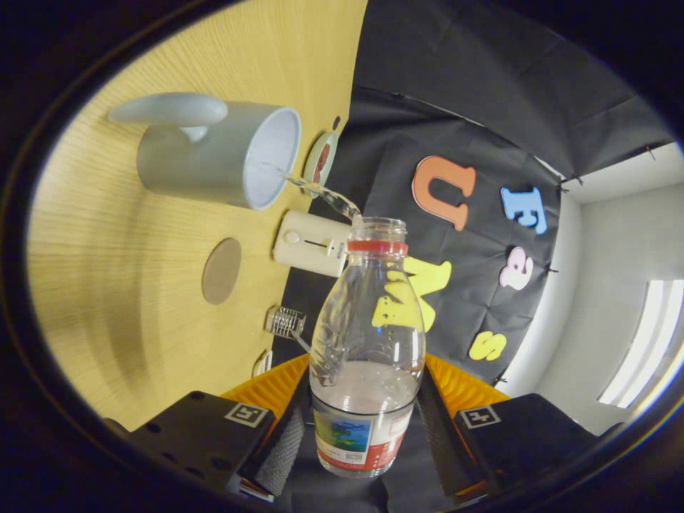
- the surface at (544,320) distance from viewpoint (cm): 106.7
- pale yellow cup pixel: Not in this picture.
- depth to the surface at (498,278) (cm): 95.6
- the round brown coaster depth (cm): 26.9
